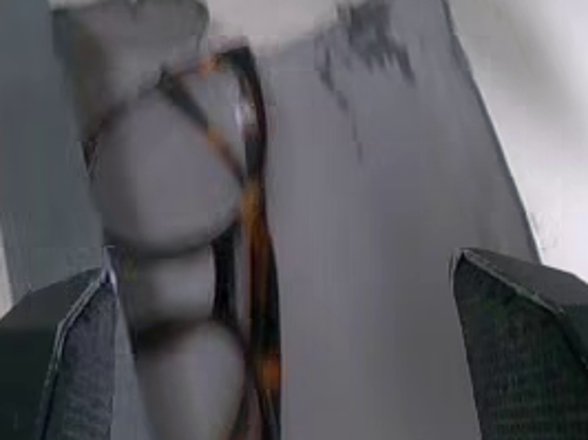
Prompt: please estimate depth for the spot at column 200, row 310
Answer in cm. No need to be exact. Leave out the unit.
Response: 20

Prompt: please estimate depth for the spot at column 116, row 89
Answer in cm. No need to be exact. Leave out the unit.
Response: 22

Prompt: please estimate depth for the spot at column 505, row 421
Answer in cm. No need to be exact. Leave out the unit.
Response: 9

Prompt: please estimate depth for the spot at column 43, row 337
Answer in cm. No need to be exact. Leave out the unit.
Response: 7

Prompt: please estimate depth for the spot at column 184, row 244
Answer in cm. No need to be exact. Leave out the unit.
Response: 21

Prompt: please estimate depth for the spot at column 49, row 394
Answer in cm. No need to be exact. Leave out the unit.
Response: 7

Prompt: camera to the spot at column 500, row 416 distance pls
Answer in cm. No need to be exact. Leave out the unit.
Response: 9

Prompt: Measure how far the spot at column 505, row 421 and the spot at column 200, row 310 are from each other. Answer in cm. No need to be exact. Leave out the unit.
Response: 12

